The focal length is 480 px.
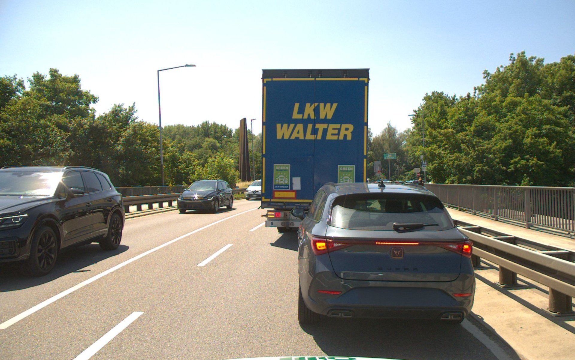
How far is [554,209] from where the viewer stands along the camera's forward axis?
35.1ft

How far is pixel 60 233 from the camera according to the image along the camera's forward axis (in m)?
8.03

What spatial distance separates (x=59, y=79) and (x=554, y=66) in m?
59.0

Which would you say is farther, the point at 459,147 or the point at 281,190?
the point at 459,147

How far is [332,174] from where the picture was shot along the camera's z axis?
1153 centimetres

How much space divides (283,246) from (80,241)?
440 centimetres

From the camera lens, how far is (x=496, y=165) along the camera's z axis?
42208 millimetres

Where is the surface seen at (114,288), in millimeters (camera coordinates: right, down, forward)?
(-2455, 1469, 6686)

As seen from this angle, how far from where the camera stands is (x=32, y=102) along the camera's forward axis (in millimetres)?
28347

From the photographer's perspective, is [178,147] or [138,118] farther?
[178,147]

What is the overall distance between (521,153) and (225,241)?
38.4m

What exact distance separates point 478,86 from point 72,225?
6699 cm

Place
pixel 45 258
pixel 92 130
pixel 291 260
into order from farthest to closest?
pixel 92 130, pixel 291 260, pixel 45 258

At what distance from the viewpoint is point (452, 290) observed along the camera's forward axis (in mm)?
4141

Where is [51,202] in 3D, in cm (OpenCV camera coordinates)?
(-394, 40, 793)

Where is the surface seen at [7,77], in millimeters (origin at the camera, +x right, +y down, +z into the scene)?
(-18865, -6267, 32015)

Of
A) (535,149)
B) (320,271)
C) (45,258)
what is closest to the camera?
(320,271)

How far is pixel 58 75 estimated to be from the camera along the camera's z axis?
34181 mm

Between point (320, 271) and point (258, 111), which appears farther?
point (258, 111)

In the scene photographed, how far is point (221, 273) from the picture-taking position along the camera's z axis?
7873 mm

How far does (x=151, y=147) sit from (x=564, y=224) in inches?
1137

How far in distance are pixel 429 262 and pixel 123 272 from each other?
5.46 m

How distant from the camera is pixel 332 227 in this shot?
4.47 meters
